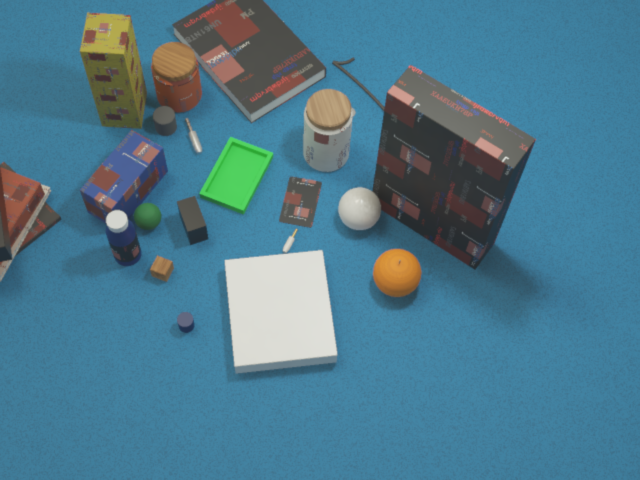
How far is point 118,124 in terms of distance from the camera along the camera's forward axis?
1689 mm

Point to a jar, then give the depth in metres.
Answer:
(176,76), 1.625 metres

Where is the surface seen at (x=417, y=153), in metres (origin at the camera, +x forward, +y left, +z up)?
(1.440, -0.137, 0.122)

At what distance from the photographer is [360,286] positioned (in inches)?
62.20

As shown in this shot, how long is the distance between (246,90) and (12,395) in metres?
0.615

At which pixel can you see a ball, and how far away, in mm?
(147, 216), 1580 mm

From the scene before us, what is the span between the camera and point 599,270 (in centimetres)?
160.3

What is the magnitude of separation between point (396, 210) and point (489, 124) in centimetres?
29.7

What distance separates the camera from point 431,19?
71.56 inches

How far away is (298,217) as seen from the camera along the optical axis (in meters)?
1.630

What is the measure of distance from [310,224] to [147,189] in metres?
0.265

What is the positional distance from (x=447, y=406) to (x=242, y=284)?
354 mm

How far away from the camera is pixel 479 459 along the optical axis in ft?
4.800

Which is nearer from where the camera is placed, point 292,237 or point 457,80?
point 292,237

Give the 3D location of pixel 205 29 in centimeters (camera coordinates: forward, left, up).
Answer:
(176.0, 19.7, 36.2)

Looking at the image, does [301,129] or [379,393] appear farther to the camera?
[301,129]

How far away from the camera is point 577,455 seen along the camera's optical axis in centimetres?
146.9

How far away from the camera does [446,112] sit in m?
1.358

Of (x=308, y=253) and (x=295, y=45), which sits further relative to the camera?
(x=295, y=45)
